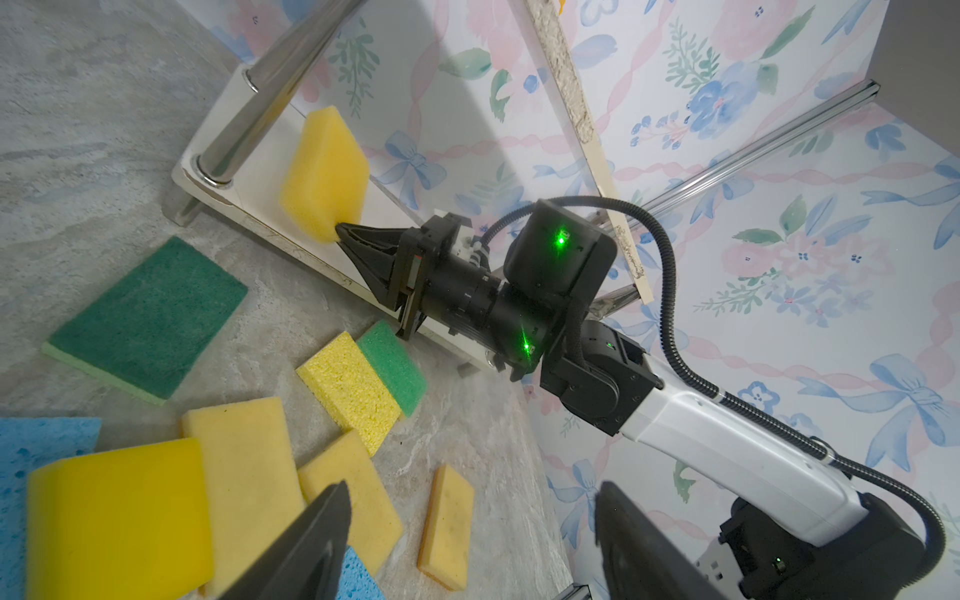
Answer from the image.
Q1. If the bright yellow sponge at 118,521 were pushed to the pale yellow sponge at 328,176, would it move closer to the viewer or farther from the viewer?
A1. farther

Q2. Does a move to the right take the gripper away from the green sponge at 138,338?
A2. yep

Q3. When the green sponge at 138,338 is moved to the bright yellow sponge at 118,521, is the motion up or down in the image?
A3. down

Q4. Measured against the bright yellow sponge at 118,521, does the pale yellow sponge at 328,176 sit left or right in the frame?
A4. right

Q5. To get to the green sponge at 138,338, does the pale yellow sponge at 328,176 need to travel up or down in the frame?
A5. down

